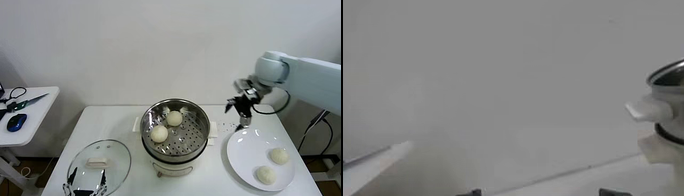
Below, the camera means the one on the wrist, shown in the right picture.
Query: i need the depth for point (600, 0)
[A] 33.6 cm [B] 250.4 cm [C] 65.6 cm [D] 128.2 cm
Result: [C] 65.6 cm
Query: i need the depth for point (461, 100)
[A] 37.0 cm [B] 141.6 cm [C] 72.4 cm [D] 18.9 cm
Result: [C] 72.4 cm
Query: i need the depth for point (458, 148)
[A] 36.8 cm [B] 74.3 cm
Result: [B] 74.3 cm
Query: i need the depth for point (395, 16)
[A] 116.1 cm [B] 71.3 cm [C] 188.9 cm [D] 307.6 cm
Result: [B] 71.3 cm
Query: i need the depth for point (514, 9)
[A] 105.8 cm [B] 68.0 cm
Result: [B] 68.0 cm
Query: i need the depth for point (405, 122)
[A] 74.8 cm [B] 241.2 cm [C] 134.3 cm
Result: [A] 74.8 cm
